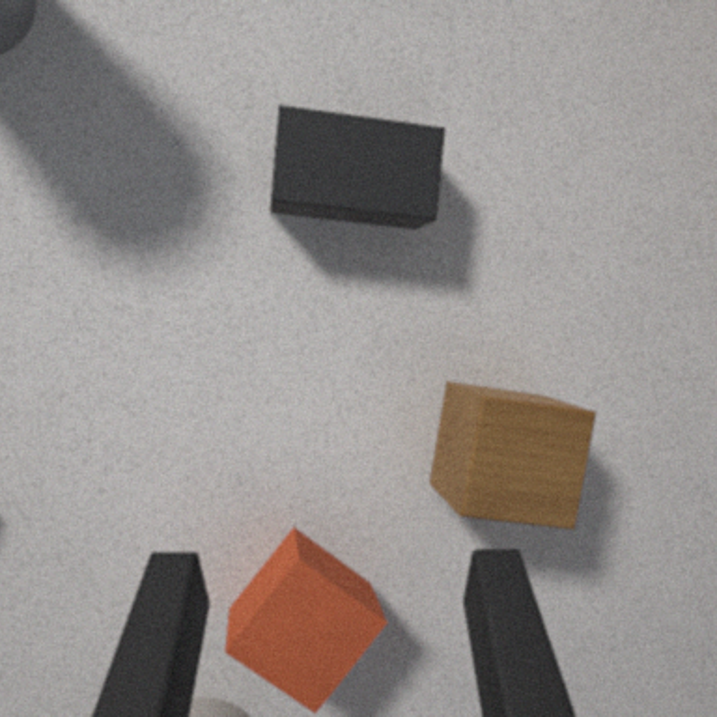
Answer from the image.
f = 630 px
Prompt: How far am I from the block seen at (303, 620), measured at the fingertips?
Response: 178 mm

Prompt: side-to-side offset of the cube seen at (512, 456) from fingertips
Response: right by 72 mm

Prompt: Where's pixel (269, 322) relative to the claw, left or right?
Response: left

Prompt: Lateral offset direction of pixel (25, 370) relative to the TCP: left or right?
Response: left

